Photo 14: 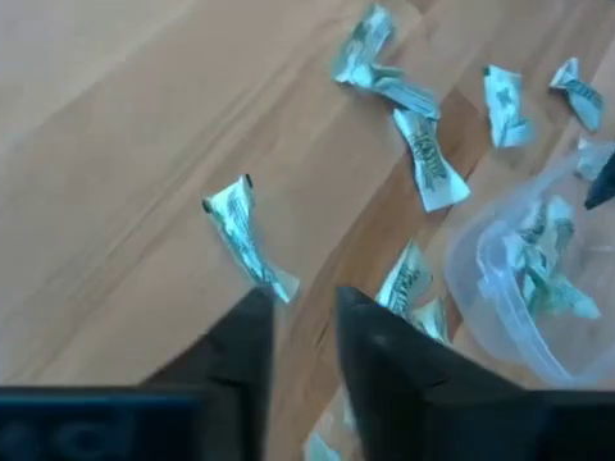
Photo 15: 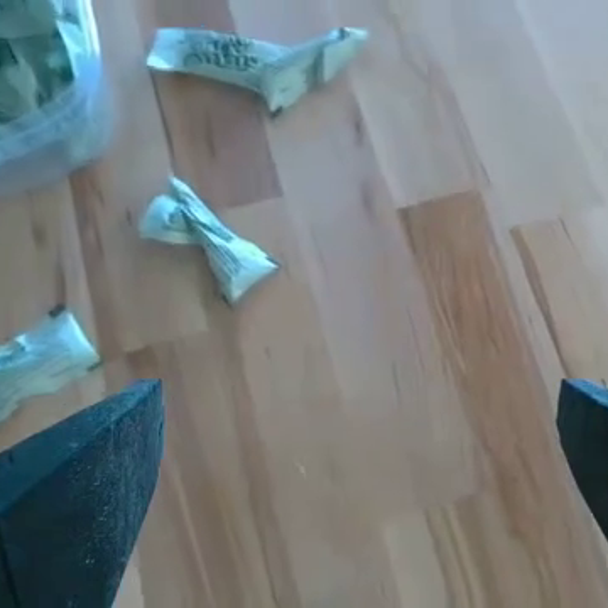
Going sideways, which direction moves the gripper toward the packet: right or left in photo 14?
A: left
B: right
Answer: B
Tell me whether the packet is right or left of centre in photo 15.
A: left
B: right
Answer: A
